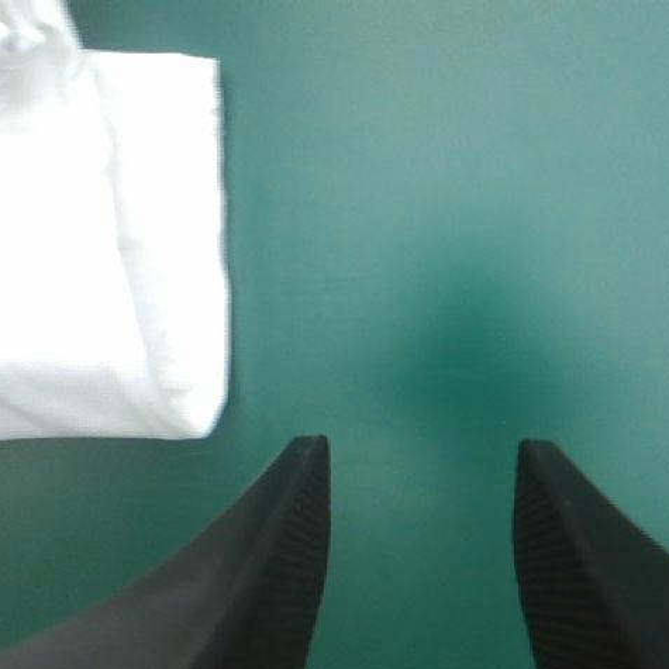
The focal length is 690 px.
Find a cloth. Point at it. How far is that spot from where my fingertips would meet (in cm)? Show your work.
Where the fingertips would meet: at (421, 488), depth ~ 12.2 cm
Cloth: at (138, 245), depth ~ 22.7 cm
Ahead = object depth - fingertip depth = 22.7 - 12.2 = 10.5 cm
Right of the fingertips ~ -9.1 cm
Down from the fingertips ~ -5.2 cm
Straight-line distance = sqrt(ahead**2 + right**2 + down**2) = sqrt(10.5**2 + (-9.1)**2 + (-5.2)**2) = 14.8 cm
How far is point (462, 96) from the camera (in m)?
0.225
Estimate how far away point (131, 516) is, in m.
0.234
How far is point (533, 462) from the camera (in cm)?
10.8
